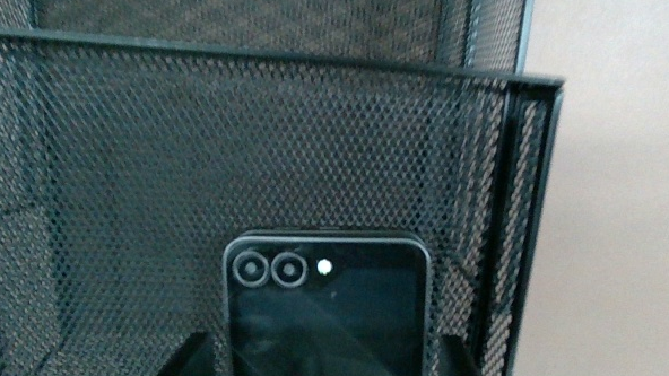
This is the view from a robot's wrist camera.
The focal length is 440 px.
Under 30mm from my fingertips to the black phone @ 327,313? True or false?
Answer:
True
